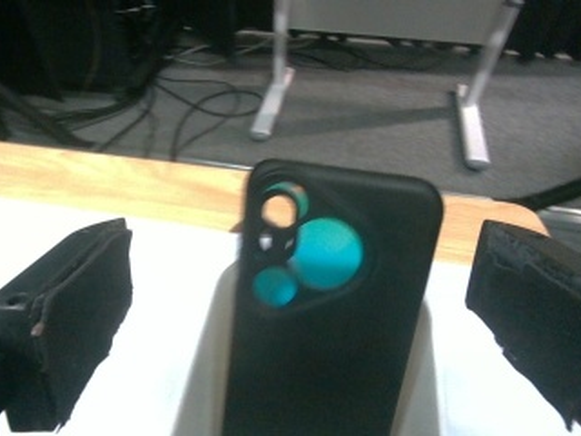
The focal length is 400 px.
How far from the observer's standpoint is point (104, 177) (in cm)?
38.1

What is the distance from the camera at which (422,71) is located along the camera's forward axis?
179.3 cm

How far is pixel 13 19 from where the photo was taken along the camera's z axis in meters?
1.097

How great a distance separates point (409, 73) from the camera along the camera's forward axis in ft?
5.817

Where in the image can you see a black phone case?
[329, 307]

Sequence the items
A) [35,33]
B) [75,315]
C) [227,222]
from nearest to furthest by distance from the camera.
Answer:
[75,315] < [227,222] < [35,33]

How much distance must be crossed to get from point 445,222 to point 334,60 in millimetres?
1639

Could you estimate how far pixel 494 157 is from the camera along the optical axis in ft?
4.660

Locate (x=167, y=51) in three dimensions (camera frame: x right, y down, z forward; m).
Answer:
(-0.577, -0.780, 1.801)

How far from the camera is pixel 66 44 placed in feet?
3.997

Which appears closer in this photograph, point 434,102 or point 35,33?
point 35,33

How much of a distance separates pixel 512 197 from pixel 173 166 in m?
1.220

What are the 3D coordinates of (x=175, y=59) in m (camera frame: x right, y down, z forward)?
(-0.541, -0.743, 1.797)

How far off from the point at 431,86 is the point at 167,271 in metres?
1.685

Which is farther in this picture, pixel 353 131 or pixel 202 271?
pixel 353 131

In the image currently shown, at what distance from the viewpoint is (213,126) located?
1.478 metres

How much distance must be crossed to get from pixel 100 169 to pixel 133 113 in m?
1.254

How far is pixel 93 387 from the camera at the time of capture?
0.229 metres
